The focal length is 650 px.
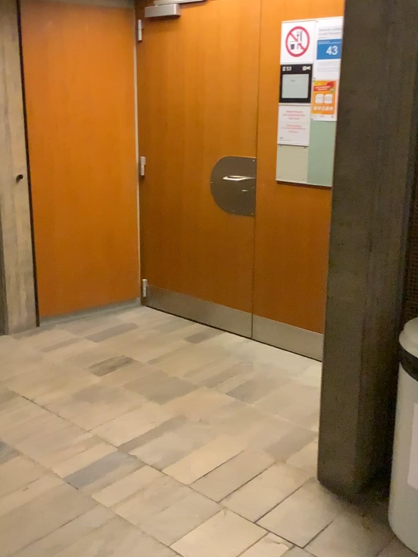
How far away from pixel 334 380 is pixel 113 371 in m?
1.53

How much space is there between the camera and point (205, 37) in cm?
386

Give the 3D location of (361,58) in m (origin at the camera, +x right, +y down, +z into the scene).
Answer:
(0.51, -0.74, 2.15)

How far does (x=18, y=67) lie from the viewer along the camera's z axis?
3781 millimetres

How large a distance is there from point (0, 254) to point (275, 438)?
208cm

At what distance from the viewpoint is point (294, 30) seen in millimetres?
3413

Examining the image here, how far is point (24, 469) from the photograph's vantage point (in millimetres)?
2667

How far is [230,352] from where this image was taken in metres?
3.92

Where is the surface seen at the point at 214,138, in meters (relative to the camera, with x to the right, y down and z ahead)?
(0.04, -0.86, 3.97)

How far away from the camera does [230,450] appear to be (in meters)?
2.85

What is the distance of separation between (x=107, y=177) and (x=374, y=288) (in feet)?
7.93

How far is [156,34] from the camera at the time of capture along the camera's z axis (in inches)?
163

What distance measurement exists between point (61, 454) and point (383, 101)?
191 cm

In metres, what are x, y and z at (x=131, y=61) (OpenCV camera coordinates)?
(-0.52, -1.45, 4.28)

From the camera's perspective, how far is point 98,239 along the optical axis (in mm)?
4417

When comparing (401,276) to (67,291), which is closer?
(401,276)

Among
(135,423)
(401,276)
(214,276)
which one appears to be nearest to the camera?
(401,276)

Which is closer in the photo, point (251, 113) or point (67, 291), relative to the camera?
point (251, 113)

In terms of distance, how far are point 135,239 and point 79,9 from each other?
1.57m

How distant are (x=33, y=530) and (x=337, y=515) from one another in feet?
3.55

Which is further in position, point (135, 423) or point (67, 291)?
point (67, 291)

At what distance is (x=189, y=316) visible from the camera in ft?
14.5

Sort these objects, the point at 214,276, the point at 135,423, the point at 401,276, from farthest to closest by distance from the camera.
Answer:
the point at 214,276 → the point at 135,423 → the point at 401,276
